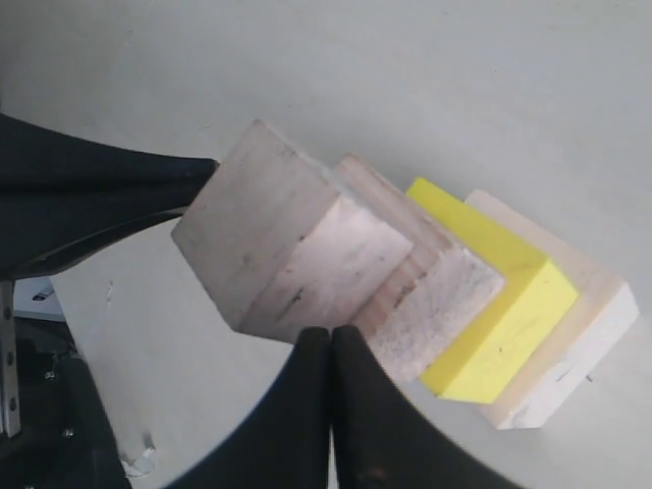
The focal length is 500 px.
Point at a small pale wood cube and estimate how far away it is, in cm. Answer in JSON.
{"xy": [283, 247], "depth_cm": 11.0}
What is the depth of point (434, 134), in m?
0.368
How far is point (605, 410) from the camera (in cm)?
26.2
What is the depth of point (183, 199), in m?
0.161
